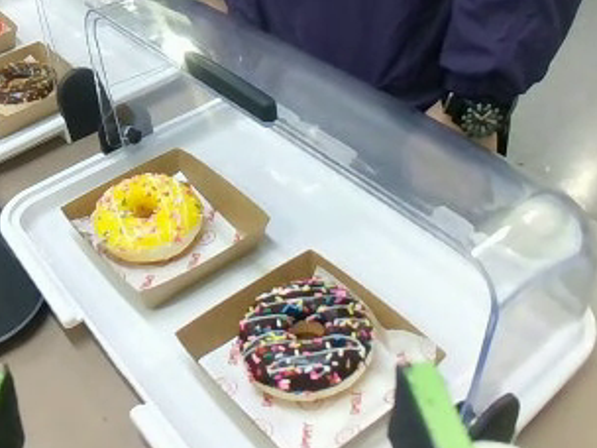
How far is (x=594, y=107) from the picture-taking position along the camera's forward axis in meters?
2.170

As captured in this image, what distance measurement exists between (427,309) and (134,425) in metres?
0.233

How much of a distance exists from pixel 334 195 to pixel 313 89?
18.1cm

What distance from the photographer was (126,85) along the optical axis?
0.652 m

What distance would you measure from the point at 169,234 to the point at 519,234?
0.999ft

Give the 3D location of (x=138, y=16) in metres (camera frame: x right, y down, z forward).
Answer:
(-0.131, -0.172, 0.560)

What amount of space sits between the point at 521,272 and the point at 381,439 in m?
0.170

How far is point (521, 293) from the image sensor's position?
1.133 ft

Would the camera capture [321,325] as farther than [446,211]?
Yes

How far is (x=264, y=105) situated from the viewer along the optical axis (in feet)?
1.333

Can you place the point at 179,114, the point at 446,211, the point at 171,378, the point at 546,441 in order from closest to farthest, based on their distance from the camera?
the point at 446,211, the point at 546,441, the point at 171,378, the point at 179,114

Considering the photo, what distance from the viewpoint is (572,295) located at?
1.390 ft

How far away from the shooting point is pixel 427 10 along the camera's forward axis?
629mm

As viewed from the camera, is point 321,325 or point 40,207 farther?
point 40,207

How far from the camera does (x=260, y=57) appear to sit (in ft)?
1.667

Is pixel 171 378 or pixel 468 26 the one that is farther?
pixel 468 26

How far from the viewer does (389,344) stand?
19.18 inches

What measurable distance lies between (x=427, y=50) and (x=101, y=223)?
1.128ft

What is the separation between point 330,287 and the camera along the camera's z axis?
0.503 metres

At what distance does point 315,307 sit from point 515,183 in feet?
0.560

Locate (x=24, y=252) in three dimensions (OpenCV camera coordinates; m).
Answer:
(-0.232, 0.027, 0.571)

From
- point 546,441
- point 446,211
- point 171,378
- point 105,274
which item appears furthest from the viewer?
point 105,274

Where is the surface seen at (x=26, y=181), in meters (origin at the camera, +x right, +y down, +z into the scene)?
(-0.274, -0.041, 0.679)
